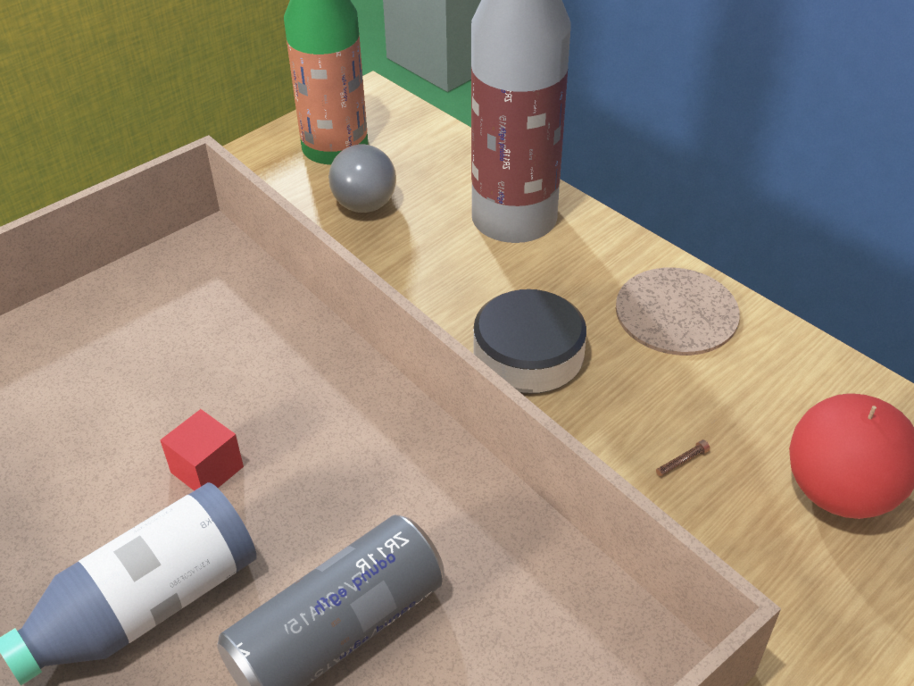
| which nearer the ball at pixel (x=362, y=178) or the cube at pixel (x=202, y=451) | the cube |
| the spot at (x=402, y=681) camera depth | 0.636 metres |
| the can at pixel (x=531, y=339) depth | 0.790 metres |
| the spot at (x=845, y=213) depth value | 1.065 metres |
| Euclidean distance the cube at pixel (x=202, y=451) to the ball at pixel (x=362, y=178) | 0.303 metres |
